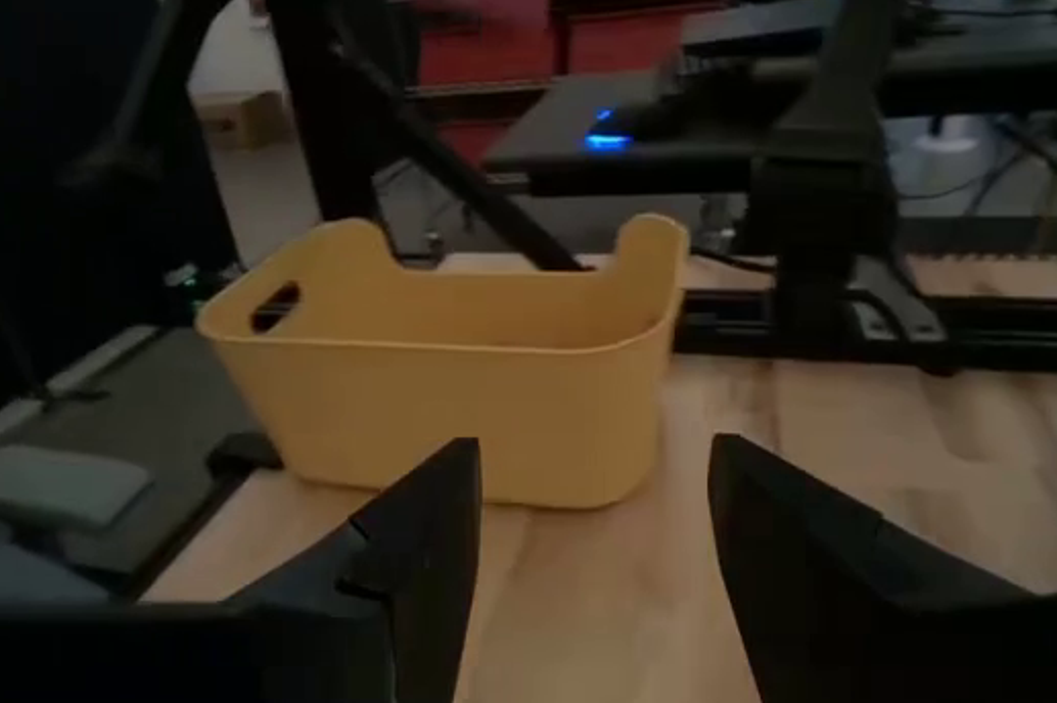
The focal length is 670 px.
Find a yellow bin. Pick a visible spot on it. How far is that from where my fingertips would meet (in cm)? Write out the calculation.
Where the fingertips would meet: pixel (581, 463), depth: about 10.9 cm
Yellow bin: pixel (414, 358), depth: about 32.8 cm
Forward = object depth - fingertip depth = 32.8 - 10.9 = 21.9 cm
Right of the fingertips: about -6.1 cm
Down from the fingertips: about -1.4 cm
Straight-line distance = sqrt(forward^2 + right^2 + down^2) = sqrt(21.9^2 + (-6.1)^2 + (-1.4)^2) = 22.8 cm
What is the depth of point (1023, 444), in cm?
38.7
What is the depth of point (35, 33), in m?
2.021
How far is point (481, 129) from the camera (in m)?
2.414
